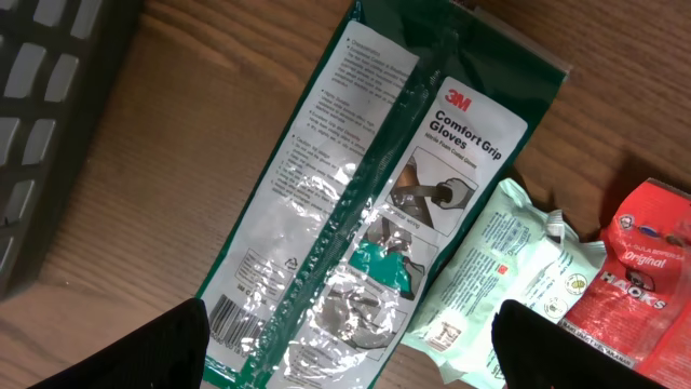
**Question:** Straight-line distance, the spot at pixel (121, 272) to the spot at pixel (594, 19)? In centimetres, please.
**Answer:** 36.0 centimetres.

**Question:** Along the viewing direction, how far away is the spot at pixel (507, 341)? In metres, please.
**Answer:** 0.088 metres.

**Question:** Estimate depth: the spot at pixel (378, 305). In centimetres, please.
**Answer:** 22.7 centimetres.

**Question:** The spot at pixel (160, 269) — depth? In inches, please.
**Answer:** 9.8 inches.

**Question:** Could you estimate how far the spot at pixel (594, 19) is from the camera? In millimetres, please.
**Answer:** 217 millimetres.

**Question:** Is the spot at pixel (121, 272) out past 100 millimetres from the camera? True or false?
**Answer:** True.

